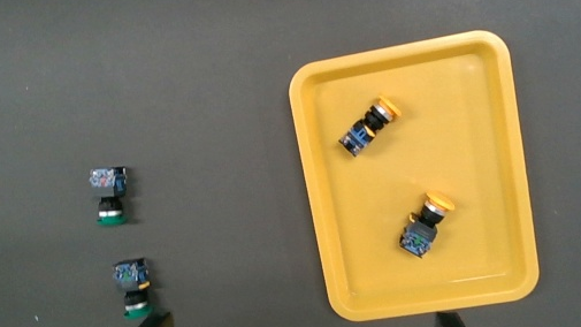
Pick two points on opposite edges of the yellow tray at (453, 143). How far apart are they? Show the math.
True size: about 26.6 cm
Opposite edges: (309, 196), (524, 160)
Apparent size = sqrt((524 - 309)^2 + (196 - 160)^2) = 218 px
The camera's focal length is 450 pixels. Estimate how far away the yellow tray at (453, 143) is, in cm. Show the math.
Depth = focal length * true size / apparent size = 450 * 26.6 / 218 = 54.9 cm
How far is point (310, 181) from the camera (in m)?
0.559
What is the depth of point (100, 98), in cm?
61.0
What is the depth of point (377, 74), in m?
0.561
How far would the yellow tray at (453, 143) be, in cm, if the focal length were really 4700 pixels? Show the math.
Depth = focal length * true size / apparent size = 4700 * 26.6 / 218 = 573.5 cm
